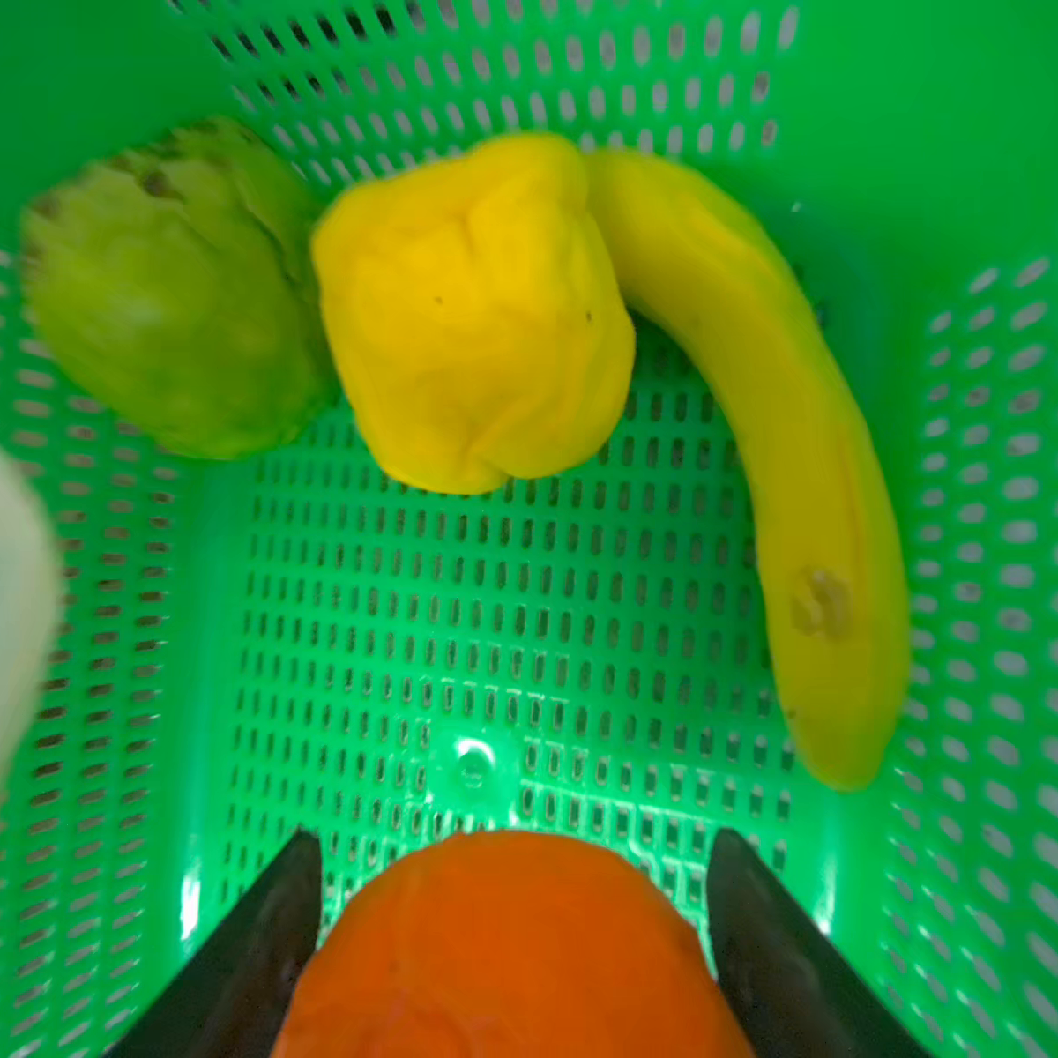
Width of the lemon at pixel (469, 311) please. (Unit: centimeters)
~6.3 centimeters
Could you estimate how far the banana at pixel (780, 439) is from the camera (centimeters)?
~13.5 centimeters
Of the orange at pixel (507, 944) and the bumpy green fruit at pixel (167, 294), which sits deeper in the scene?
the bumpy green fruit
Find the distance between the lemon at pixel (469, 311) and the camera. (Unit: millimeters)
~114 millimeters
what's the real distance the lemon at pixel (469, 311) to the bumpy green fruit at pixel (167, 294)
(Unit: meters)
~0.078 meters
